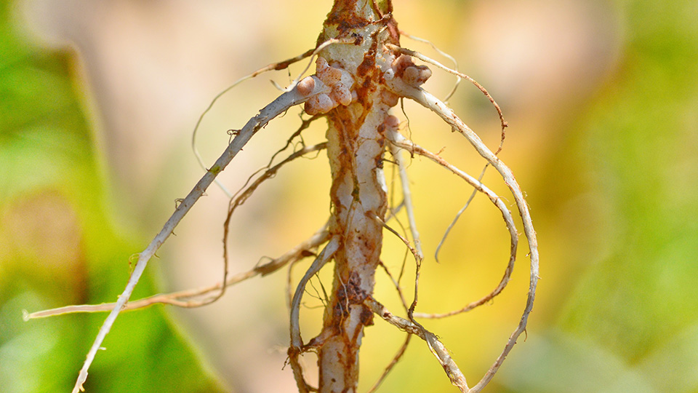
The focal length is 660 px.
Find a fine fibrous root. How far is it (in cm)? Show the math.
Pixel: (203, 290)
Opposite edges: (25, 319), (328, 238)
Apparent size = √((328 - 25)² + (319 - 238)²) = 314 px
Physical size ≈ 4.8 cm
Distance from the camera = focal length × physical size / apparent size = 660 × 4.8 / 314 = 10.1 cm
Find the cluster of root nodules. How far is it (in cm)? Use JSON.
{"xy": [331, 82], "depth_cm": 8.3}
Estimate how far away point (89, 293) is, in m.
0.128
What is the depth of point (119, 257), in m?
0.130
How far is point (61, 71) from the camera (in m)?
0.135
